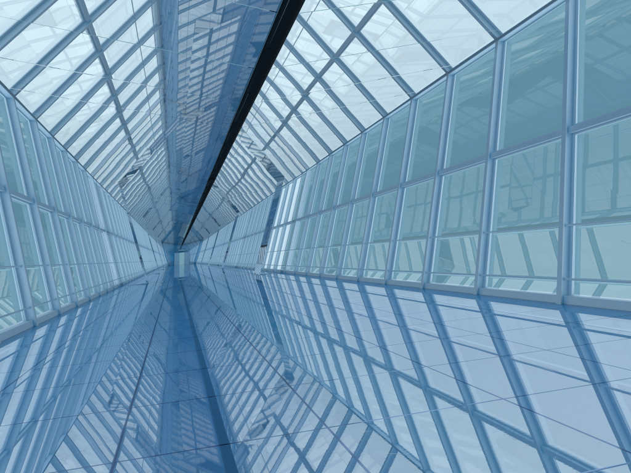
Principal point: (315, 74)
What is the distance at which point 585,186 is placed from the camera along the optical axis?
43702mm

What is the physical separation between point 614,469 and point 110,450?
2212 mm

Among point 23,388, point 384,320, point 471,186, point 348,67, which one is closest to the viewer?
point 23,388

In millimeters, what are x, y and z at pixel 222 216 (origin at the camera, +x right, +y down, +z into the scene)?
(-7695, 11828, 43289)

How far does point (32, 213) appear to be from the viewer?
35.2 ft

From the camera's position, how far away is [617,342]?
162 inches

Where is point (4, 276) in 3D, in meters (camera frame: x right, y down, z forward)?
(-11.47, 7.47, 19.25)

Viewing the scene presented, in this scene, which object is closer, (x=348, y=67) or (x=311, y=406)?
(x=311, y=406)

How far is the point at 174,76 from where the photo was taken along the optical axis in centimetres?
884

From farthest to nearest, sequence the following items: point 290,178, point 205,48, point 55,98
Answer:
1. point 290,178
2. point 55,98
3. point 205,48

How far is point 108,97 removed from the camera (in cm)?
1049

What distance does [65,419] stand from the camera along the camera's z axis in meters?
3.10

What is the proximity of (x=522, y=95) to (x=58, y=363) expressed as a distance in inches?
1784

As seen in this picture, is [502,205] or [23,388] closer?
[23,388]

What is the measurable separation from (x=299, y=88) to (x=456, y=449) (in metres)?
7.64

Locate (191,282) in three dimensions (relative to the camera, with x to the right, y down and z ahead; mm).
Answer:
(-4825, 8101, 20273)

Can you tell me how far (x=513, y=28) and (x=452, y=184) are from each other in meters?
28.9

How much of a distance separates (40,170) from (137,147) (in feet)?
9.05

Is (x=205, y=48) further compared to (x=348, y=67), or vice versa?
(x=348, y=67)

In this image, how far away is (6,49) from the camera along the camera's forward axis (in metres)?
8.60

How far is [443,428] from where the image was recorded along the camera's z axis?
249 centimetres

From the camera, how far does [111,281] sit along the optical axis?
19.5 m

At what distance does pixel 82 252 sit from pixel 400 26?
72.7 ft
